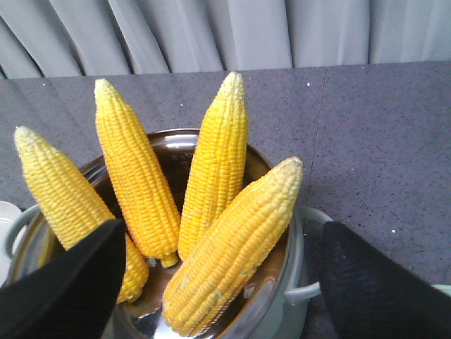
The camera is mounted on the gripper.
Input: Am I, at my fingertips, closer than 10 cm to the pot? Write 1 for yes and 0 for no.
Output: 0
